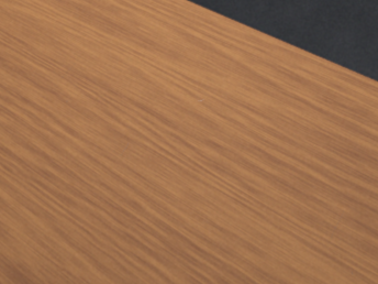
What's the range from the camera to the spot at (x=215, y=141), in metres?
0.294 metres
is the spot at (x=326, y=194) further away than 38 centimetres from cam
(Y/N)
N
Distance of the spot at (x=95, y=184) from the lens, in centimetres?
29.1 centimetres
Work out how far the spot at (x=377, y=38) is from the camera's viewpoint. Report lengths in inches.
47.4 inches
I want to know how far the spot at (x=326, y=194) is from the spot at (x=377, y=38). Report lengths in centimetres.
100.7 centimetres
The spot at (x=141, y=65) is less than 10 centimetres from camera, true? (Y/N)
N
